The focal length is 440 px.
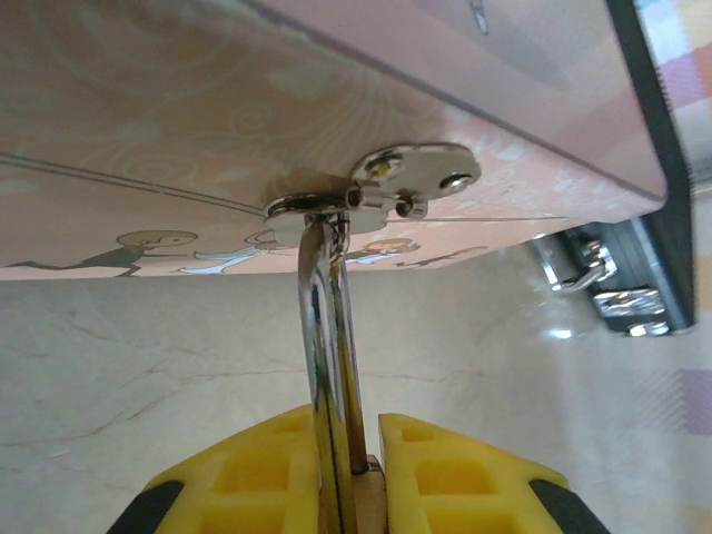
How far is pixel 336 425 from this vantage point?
69 millimetres

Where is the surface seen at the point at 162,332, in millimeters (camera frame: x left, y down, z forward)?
(53, 18, 123)

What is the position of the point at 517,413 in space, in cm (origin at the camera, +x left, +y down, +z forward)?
(-9.9, 8.5, 25.5)

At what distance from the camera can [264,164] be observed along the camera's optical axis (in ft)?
0.200

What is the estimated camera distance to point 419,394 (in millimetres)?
196

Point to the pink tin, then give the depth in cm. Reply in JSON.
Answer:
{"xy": [334, 111], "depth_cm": 5.1}

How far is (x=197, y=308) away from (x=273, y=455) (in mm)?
71

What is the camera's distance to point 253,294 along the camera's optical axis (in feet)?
0.476

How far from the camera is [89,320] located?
11.1cm

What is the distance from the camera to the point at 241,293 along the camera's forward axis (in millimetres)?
142

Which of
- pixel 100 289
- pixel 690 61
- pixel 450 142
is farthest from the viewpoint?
pixel 690 61

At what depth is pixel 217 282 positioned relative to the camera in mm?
137

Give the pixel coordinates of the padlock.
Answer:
(329, 334)

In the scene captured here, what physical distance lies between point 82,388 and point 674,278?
0.364 m

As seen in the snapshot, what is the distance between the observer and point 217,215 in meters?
0.079

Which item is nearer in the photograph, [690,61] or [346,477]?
[346,477]

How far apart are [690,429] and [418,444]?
70.5 cm

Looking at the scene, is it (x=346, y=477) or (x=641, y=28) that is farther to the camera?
(x=641, y=28)

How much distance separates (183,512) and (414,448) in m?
0.036
